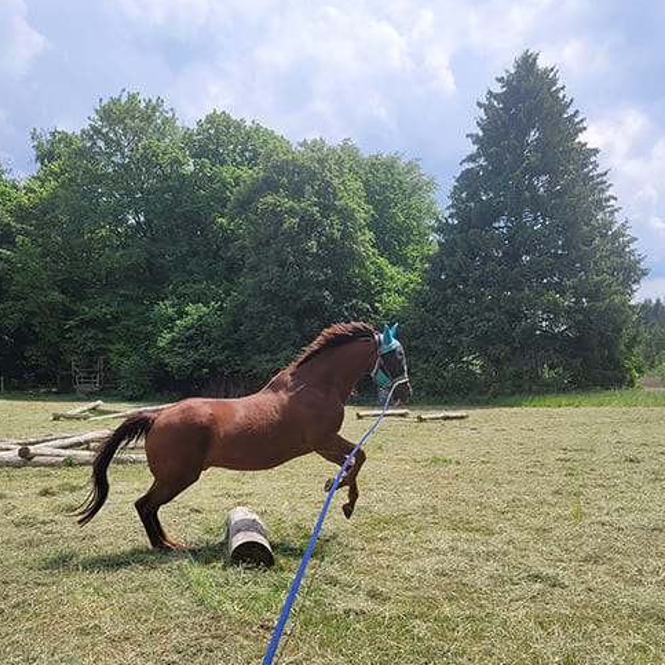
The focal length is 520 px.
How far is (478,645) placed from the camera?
113 inches

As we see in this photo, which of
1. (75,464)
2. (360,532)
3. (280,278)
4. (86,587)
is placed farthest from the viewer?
(280,278)

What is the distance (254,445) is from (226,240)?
27399 mm

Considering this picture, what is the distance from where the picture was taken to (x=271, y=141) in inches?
1290

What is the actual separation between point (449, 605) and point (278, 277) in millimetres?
22536

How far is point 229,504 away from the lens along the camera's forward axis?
6017 millimetres

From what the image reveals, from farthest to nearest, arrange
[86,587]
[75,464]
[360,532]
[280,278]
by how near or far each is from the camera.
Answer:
1. [280,278]
2. [75,464]
3. [360,532]
4. [86,587]

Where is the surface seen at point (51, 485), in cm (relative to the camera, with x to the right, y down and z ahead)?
(-377, 205, 687)

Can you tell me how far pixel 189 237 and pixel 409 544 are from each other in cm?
2866

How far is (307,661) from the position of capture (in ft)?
8.80

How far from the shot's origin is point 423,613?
128 inches

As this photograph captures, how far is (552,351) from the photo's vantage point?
24836 millimetres

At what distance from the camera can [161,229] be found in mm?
30307

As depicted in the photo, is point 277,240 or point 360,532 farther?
point 277,240

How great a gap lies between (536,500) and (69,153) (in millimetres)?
33626

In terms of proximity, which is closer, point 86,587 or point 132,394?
point 86,587

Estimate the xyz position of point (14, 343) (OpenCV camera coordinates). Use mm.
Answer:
(-21059, 719, 34038)

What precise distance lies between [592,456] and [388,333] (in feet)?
20.4

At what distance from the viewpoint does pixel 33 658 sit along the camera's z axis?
2.68m

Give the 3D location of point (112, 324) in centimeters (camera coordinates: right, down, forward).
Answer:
(-1305, -50, 3063)

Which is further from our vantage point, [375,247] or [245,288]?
[375,247]

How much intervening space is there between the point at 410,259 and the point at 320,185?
1002 centimetres

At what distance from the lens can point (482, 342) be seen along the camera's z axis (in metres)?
25.5
